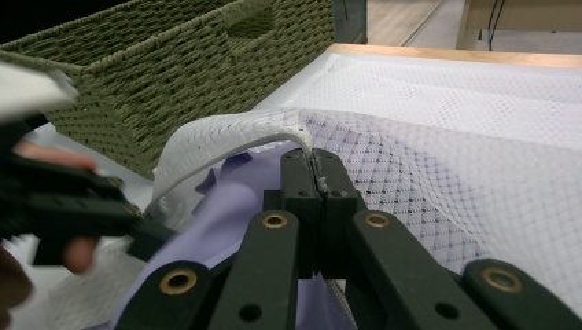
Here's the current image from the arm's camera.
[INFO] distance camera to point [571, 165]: 22.6 centimeters
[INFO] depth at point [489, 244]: 19.0 centimeters
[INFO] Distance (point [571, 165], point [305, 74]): 30.6 centimeters
